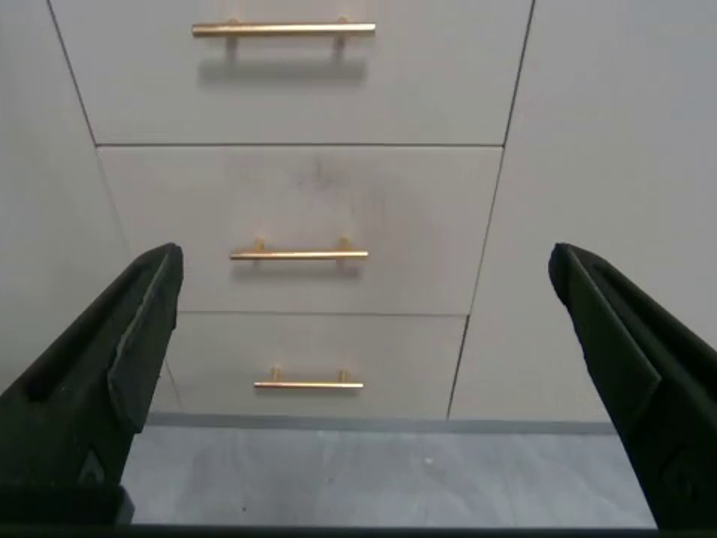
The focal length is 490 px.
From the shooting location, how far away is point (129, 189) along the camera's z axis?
510 mm

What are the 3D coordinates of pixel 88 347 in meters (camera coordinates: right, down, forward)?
(-0.050, 0.015, 0.088)

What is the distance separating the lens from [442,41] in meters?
0.419

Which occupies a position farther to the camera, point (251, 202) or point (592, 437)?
point (592, 437)

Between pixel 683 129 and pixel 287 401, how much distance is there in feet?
2.029

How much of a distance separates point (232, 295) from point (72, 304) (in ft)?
0.728

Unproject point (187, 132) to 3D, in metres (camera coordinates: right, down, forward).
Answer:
(-0.168, -0.134, 0.470)

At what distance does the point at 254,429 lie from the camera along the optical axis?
0.793 meters

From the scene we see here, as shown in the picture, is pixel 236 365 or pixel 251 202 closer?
pixel 251 202

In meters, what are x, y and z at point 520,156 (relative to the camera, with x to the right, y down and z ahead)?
(0.160, -0.112, 0.491)

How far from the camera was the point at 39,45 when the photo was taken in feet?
1.362

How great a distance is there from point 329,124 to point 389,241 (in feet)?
0.501

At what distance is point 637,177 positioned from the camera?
20.04 inches

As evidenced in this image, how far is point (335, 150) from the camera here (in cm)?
48.4

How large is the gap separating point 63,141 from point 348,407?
0.544m

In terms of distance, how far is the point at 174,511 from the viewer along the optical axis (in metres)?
0.693

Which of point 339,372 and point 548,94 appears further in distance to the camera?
point 339,372

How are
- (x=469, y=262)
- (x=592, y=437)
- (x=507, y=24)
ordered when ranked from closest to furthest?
(x=507, y=24) < (x=469, y=262) < (x=592, y=437)

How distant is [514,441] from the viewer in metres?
0.779

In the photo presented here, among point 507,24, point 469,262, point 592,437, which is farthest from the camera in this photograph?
point 592,437

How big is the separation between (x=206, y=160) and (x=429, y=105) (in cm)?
22.6

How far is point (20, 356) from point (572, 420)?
0.860 metres

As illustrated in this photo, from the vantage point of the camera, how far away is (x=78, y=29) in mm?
407
